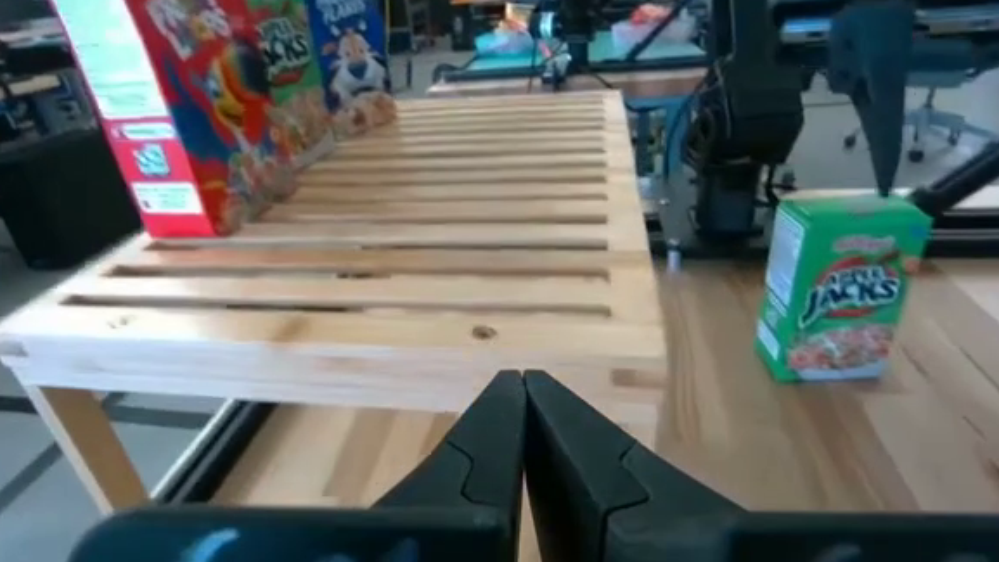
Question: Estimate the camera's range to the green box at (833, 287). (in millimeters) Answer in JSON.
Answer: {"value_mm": 356}

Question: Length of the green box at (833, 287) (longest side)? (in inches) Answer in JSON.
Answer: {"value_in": 5.1}

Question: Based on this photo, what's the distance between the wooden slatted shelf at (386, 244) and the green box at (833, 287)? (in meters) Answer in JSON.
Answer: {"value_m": 0.288}

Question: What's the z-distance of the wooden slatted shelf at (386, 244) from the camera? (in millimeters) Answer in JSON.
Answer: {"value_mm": 254}

